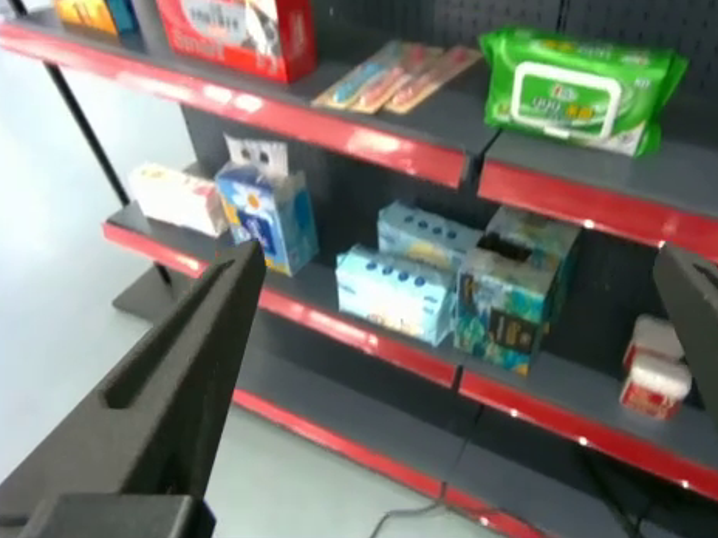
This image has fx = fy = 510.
For someone behind the camera facing the same way, is the green wipes pack on their left-hand side?

No

A card covers exactly one half of the image, right or left. Which half must it be if the green wipes pack is hidden?

Right

